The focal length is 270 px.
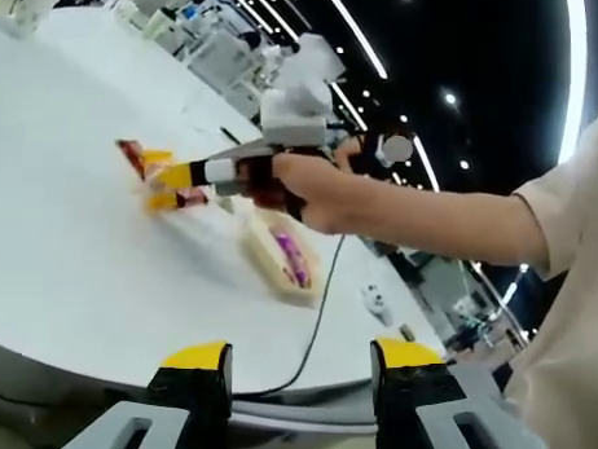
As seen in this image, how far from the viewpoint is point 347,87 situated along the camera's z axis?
16.952ft

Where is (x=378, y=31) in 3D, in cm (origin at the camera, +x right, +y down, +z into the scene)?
(122.6, -291.8, 330.7)

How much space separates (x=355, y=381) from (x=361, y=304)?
13.29 inches

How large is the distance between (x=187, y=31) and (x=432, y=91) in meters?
3.463

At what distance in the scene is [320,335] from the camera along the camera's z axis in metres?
0.435

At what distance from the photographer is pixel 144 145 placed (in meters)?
0.368

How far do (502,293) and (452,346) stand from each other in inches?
56.79

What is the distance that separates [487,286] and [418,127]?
3357mm

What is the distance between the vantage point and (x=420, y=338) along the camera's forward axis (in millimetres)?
1076

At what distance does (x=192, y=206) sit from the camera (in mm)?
385

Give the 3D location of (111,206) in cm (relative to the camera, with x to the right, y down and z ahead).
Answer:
(-20.1, -1.8, 24.6)

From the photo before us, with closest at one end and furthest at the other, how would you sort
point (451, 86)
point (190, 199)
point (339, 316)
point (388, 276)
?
1. point (190, 199)
2. point (339, 316)
3. point (388, 276)
4. point (451, 86)

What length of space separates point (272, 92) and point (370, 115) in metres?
5.552

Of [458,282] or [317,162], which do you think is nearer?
[317,162]

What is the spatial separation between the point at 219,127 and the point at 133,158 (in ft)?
1.621

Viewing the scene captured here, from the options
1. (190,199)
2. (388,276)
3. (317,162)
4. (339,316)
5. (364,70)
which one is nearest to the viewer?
(317,162)

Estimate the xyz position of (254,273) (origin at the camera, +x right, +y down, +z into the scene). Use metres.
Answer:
(-0.067, 0.074, 0.408)

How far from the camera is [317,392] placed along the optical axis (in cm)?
33.3

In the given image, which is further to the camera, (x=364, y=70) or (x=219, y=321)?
(x=364, y=70)

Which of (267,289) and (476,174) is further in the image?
(476,174)

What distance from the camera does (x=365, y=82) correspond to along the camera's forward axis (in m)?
4.998

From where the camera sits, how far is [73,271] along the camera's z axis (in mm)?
164

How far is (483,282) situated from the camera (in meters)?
4.365
